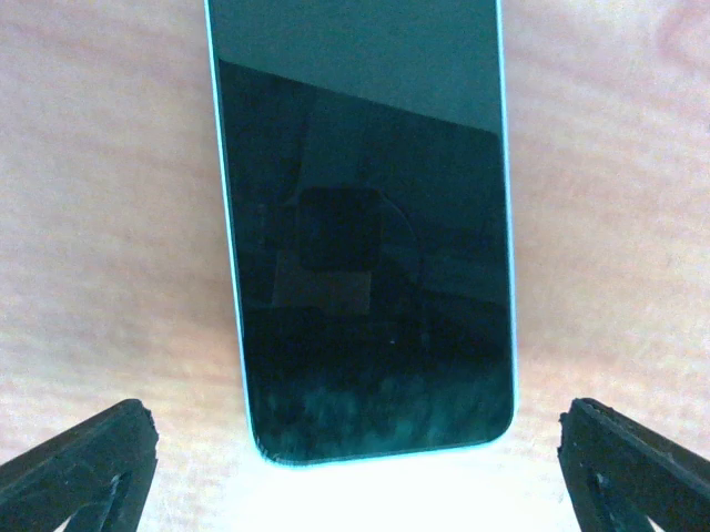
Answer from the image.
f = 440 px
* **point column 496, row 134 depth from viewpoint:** 11.0 centimeters
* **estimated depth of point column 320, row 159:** 10.7 centimeters
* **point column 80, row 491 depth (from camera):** 7.1 centimeters
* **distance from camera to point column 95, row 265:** 11.2 centimeters
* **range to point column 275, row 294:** 10.8 centimeters
